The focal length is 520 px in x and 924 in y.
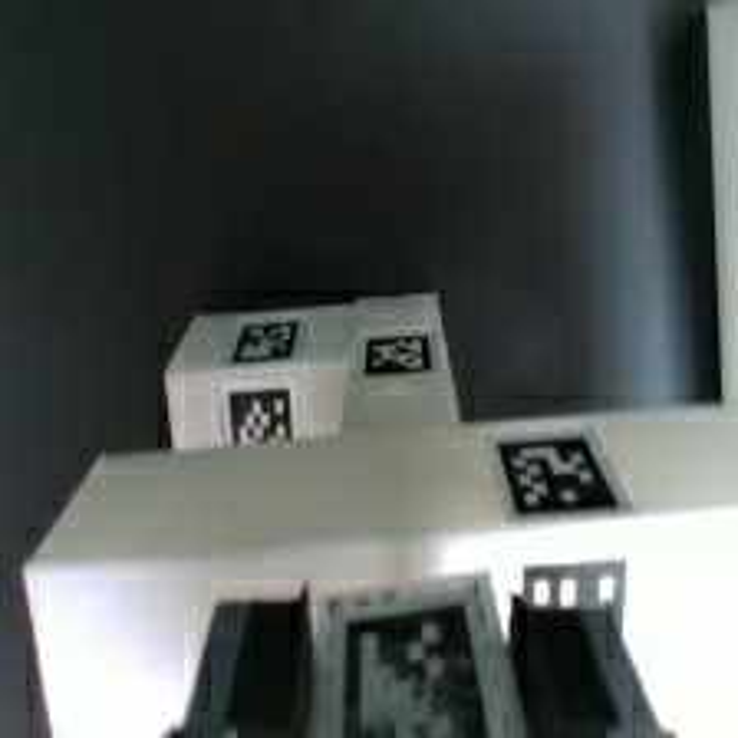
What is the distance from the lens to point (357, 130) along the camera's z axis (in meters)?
0.18

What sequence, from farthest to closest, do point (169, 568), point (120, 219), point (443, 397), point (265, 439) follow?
point (120, 219) → point (265, 439) → point (443, 397) → point (169, 568)

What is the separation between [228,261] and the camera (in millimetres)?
194

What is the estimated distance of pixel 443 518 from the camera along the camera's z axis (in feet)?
0.34

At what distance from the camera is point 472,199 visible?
189 millimetres

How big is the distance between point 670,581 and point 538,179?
105 mm

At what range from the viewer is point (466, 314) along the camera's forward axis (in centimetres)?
19.7

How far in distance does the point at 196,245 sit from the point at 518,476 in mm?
132

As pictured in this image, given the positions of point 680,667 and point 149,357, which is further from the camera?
point 149,357

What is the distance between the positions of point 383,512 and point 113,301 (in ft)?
0.46

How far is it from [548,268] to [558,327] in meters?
0.01

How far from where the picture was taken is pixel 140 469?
0.12 meters

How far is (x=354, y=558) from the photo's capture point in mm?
102

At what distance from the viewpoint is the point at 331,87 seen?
7.18 inches

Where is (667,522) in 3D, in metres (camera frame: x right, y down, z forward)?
(0.056, 0.017, 0.100)

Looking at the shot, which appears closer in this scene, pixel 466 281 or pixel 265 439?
pixel 265 439

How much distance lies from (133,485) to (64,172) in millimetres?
105

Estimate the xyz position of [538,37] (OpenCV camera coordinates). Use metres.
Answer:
(0.056, -0.063, 0.179)

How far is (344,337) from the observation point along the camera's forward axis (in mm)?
176

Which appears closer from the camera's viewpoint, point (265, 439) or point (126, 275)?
point (265, 439)

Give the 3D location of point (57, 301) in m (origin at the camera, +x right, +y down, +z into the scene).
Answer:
(-0.120, -0.013, 0.198)

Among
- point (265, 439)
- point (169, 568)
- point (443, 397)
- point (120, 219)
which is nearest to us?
point (169, 568)
